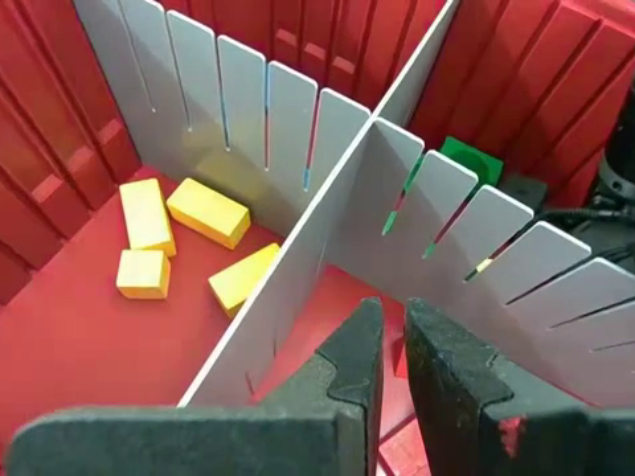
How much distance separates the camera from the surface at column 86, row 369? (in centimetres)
approx. 33.1 cm
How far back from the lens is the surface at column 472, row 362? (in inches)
approx. 2.7 in
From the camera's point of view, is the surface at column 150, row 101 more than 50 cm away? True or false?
false
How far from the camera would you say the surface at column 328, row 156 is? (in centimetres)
approx. 27.2 cm
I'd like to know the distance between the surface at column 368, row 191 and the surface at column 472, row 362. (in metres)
approx. 0.206 m
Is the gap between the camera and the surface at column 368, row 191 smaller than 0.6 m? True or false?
true
